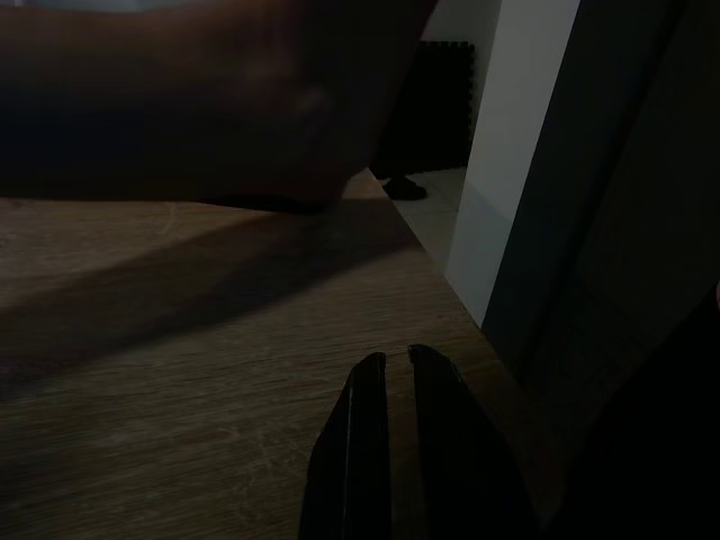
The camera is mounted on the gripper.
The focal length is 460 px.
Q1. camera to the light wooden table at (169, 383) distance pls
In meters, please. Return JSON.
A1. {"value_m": 0.144}

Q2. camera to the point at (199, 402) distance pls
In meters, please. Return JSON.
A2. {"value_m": 0.139}

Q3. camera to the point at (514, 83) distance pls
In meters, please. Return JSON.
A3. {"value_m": 0.581}

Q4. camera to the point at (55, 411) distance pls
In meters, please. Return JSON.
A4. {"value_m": 0.134}

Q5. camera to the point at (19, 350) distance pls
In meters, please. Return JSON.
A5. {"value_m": 0.153}

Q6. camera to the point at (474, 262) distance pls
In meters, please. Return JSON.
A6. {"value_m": 0.740}

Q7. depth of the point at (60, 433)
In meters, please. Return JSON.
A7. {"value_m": 0.128}

